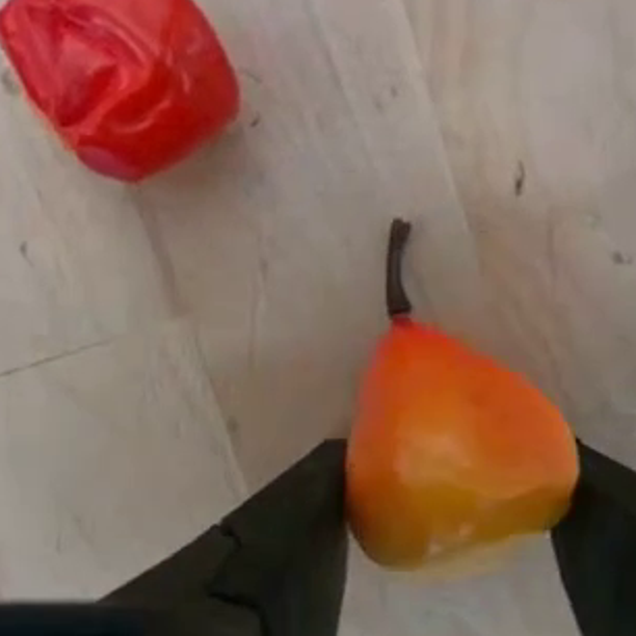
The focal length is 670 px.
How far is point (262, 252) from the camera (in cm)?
10.7
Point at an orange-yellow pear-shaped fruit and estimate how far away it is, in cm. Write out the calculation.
Location: (462, 441)
Endpoints: (362, 387), (568, 429)
Size in pixels = √((568 - 362)² + (429 - 387)²) = 210 px
Actual size ≈ 2.9 cm
Depth = focal length × actual size / size in pixels = 670 × 2.9 / 210 = 9.3 cm
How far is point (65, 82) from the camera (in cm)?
8.2
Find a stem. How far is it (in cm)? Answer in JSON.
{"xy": [398, 298], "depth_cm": 10.7}
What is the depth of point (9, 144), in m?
0.11
